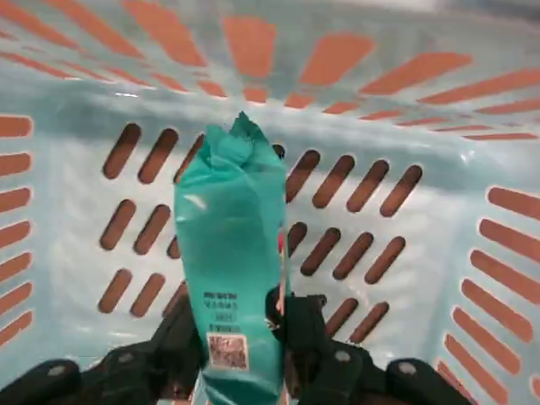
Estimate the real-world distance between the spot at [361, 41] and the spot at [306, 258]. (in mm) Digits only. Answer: 178
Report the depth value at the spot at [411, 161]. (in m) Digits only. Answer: 0.22
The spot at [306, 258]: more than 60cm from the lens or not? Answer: No
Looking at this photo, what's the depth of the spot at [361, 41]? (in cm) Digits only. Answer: 7
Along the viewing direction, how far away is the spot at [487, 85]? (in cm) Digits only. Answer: 9
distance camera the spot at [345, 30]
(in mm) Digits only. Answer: 64
